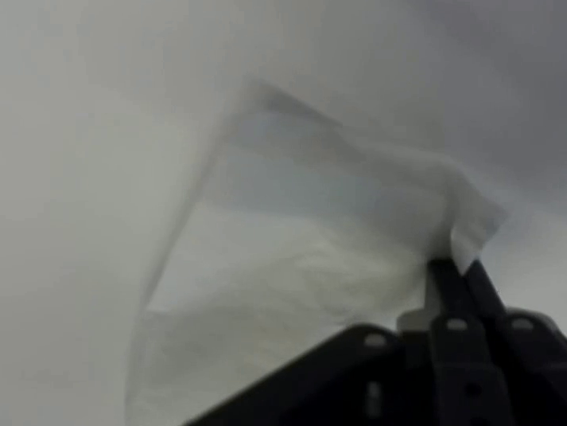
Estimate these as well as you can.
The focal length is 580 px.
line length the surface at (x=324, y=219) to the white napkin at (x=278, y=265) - 0.019 m
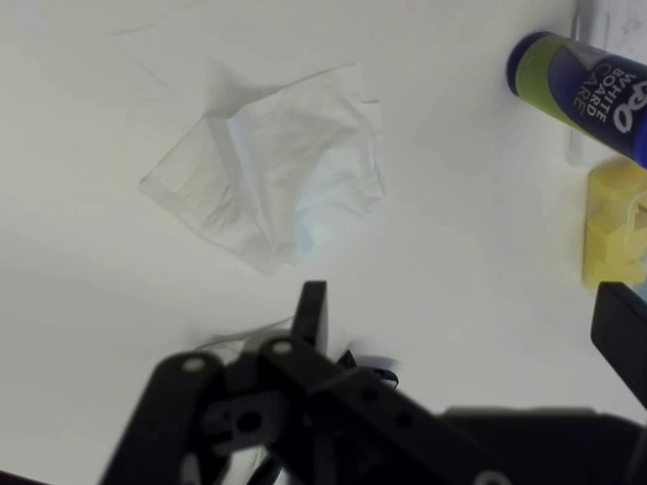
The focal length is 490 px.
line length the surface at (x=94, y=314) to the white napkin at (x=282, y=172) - 0.179 m
